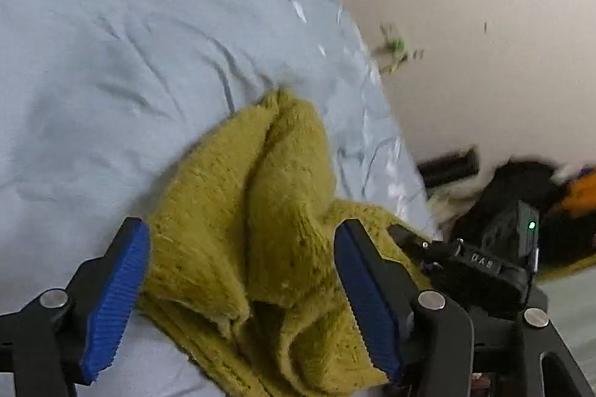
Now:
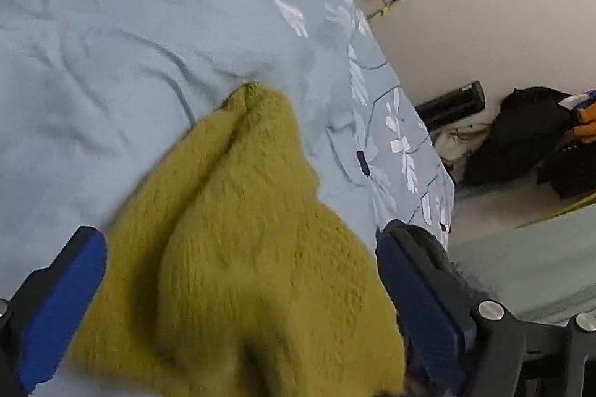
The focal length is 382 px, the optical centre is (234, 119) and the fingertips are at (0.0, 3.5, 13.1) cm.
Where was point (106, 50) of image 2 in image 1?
[167, 33]
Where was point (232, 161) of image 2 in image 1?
[281, 144]
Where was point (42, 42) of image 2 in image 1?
[108, 15]
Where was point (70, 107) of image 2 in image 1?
[131, 73]
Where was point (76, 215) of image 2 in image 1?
[128, 165]
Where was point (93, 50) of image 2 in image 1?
[155, 31]
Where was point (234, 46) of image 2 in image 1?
[274, 56]
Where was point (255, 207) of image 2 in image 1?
[298, 192]
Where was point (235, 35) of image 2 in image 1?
[275, 47]
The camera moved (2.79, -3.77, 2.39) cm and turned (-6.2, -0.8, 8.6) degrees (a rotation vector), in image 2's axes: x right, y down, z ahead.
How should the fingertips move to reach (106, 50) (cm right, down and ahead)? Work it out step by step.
Same point in image 1: (167, 33)
Lens distortion: small
With the camera's turn undone = (167, 33) rotated by (6.2, 0.8, -8.6) degrees = (155, 0)
Parallax in y = 0 - 50 = -50 px
Pixels from centre = 0 - 119 = -119 px
Depth = (focal length * move down - pixels from centre * move ahead) / parallax = (382 * (-3.77) - (-119) * 2.39) / (-50) = (-1440.14 - (-284.41)) / (-50) = -1155.73 / (-50) = 23.1 cm
Right of the camera ~ -8.2 cm
Down from the camera ~ -4.5 cm
From the fingertips = (right, down, depth) - fingertips = (-8.2, -4.5, 23.1) - (0.0, 3.5, 13.1) = (-8.2, -8.0, 10.0) cm
Between the fingers? no
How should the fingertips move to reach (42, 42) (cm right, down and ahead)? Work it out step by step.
Same point in image 1: (108, 15)
Lens distortion: noticeable, but triangulation still works here
With the camera's turn undone = (108, 15) rotated by (6.2, 0.8, -8.6) degrees = (92, -10)
Parallax in y = -10 - 42 = -52 px
Pixels from centre = -10 - 119 = -129 px
Depth = (focal length * move down - pixels from centre * move ahead) / parallax = (382 * (-3.77) - (-129) * 2.39) / (-52) = (-1440.14 - (-308.31)) / (-52) = -1131.83 / (-52) = 21.8 cm
Right of the camera ~ -12.3 cm
Down from the camera ~ -4.9 cm
From the fingertips = (right, down, depth) - fingertips = (-12.3, -4.9, 21.8) - (0.0, 3.5, 13.1) = (-12.3, -8.4, 8.7) cm
Between the fingers? no
